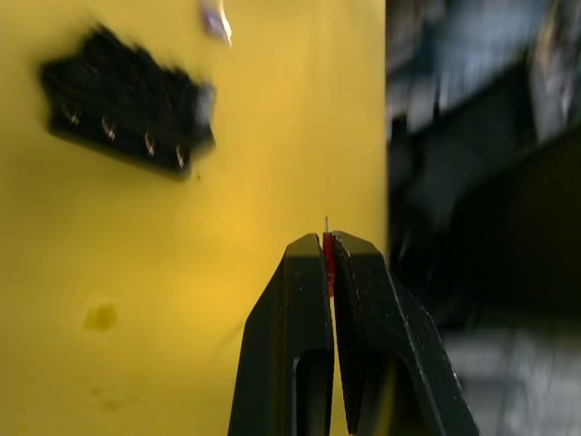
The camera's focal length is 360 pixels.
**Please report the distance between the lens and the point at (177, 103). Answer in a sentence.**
That's 0.163 meters.

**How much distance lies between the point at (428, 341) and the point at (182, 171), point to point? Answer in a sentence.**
That's roughly 0.140 meters.

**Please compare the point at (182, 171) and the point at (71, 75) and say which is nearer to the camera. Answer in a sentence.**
The point at (71, 75) is closer to the camera.

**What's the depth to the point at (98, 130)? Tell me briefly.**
Roughly 0.149 meters from the viewpoint.

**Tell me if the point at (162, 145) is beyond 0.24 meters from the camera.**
No

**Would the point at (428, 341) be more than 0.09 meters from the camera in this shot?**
No

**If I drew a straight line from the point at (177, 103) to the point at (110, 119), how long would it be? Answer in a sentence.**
It's about 0.030 meters.

